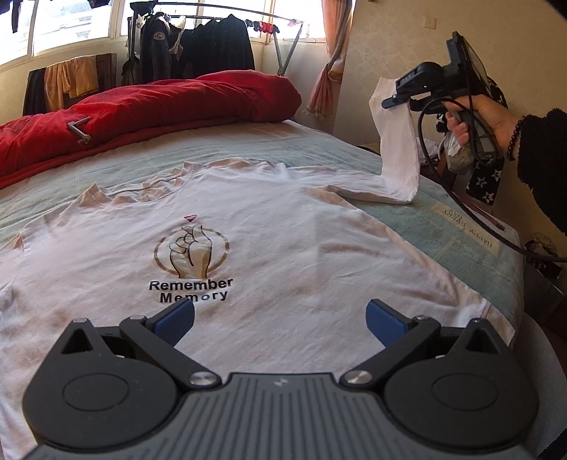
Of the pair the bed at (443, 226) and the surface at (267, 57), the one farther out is the surface at (267, 57).
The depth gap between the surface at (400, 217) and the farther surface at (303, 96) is 173.2 centimetres.
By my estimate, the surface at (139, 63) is 108.9 centimetres from the camera.
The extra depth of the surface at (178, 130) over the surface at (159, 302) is 47.4 centimetres.
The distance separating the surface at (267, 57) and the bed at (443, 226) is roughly 269.1 centimetres.
